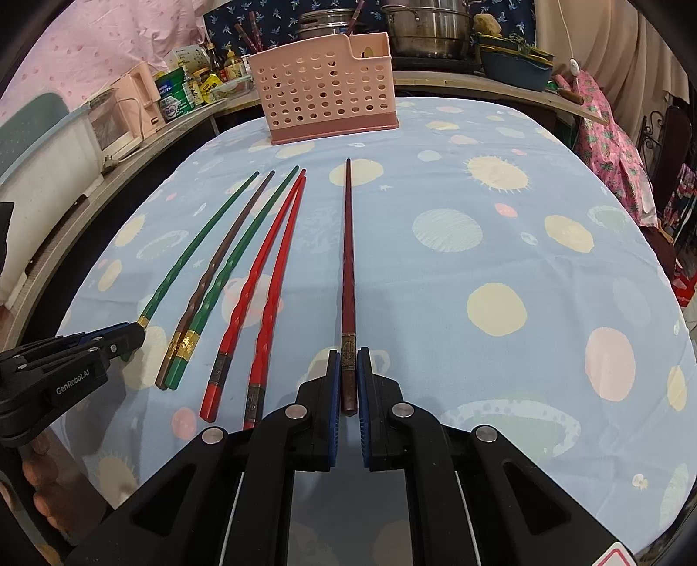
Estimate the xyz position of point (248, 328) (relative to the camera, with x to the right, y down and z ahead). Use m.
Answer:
(-0.060, 0.021, 0.150)

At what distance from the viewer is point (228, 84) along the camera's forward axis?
23.71 inches

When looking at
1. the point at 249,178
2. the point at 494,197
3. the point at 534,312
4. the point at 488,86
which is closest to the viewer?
the point at 534,312

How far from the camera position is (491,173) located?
213 mm

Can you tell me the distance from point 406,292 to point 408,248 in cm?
3.6

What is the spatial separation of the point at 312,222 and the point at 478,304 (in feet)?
0.437

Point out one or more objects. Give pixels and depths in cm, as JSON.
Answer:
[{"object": "dark maroon stick", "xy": [349, 261], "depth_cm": 16.8}]

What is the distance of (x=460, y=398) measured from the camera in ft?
0.354

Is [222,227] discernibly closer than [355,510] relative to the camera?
No

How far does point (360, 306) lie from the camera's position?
14.8cm

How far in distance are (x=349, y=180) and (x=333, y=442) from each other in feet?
0.711

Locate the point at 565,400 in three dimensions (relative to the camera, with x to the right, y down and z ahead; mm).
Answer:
(105, 53, 93)

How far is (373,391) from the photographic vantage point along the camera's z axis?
8.6cm

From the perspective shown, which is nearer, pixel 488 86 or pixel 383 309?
pixel 383 309

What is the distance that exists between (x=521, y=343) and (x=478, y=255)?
64 mm

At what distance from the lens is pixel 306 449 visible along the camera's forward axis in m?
0.063

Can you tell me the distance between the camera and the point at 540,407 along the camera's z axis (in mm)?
95

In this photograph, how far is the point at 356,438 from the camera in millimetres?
105
